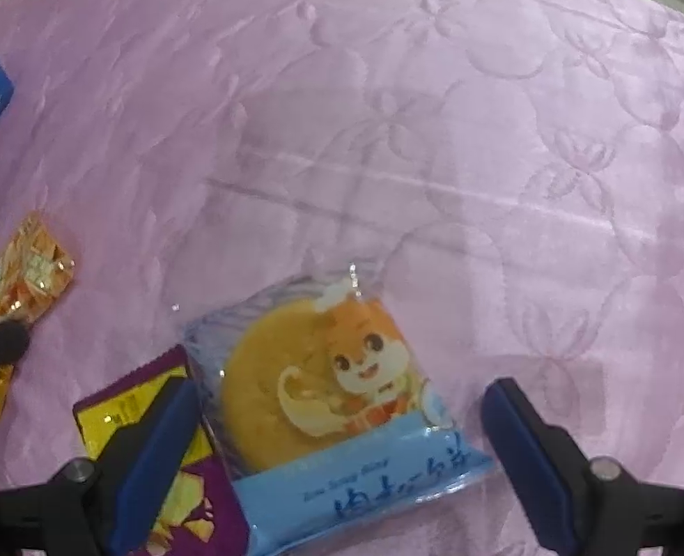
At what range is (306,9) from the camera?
0.184m

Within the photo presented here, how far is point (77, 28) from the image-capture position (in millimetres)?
216

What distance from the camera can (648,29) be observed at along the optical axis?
0.161 meters

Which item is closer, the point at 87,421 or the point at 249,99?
the point at 87,421

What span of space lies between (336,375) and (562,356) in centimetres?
7.0

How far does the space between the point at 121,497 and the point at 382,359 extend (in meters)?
0.070

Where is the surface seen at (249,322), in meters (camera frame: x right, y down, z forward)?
(-0.027, 0.013, 0.121)

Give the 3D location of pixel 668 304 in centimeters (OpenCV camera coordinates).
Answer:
(11.4, 1.0, 11.7)

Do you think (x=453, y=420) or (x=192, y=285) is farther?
(x=192, y=285)

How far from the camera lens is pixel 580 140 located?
0.466 ft

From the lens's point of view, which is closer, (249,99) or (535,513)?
(535,513)

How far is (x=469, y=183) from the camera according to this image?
141 mm

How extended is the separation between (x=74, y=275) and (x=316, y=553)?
0.136 meters

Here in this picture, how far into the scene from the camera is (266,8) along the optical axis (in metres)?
0.189

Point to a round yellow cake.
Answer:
[331,407]

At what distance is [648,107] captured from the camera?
0.472 ft

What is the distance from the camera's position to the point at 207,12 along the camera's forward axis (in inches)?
7.68

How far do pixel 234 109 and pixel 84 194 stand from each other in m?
0.077
